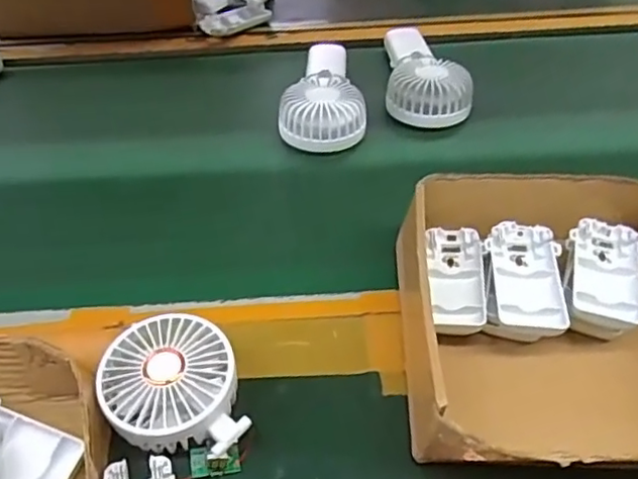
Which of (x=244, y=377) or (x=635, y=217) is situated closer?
(x=244, y=377)

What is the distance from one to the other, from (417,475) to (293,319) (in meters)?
0.143

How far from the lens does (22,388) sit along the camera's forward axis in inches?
17.16

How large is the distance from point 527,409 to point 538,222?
14.8 centimetres

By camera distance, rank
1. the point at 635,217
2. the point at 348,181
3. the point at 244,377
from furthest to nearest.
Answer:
the point at 348,181 → the point at 635,217 → the point at 244,377

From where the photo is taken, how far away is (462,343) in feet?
1.475

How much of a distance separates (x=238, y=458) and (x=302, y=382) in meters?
0.068

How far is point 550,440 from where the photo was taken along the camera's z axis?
1.370 ft

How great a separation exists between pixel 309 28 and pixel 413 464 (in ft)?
1.845

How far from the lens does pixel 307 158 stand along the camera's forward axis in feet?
2.014

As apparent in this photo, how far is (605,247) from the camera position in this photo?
18.85 inches

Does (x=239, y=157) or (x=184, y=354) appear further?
(x=239, y=157)

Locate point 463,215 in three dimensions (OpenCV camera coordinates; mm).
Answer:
(112, -18, 489)

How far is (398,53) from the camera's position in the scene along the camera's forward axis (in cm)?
72.1

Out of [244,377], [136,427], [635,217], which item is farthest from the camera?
[635,217]

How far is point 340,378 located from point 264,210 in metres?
0.205

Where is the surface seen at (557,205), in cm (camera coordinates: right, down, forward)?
(18.4, -2.6, 49.1)

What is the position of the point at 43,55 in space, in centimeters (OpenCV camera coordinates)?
(-34.3, -23.0, 77.3)

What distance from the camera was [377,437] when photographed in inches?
16.16

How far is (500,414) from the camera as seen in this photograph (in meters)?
0.425

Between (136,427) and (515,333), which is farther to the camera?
(515,333)

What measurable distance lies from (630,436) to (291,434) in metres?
0.221

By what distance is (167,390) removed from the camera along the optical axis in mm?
396
